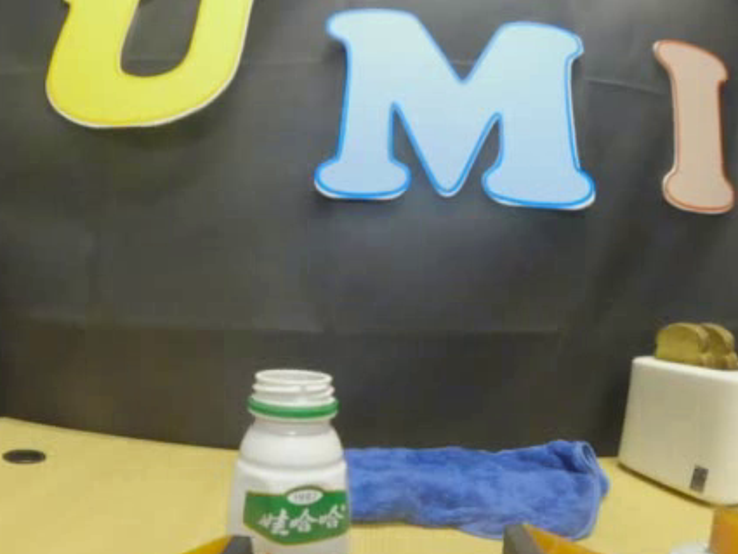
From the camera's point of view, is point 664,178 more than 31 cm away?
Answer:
yes
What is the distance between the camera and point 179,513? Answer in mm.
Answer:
490
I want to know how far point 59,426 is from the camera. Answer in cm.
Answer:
72.2
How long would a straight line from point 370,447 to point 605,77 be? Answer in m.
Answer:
0.692
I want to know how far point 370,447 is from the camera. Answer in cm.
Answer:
69.9
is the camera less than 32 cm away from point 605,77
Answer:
no
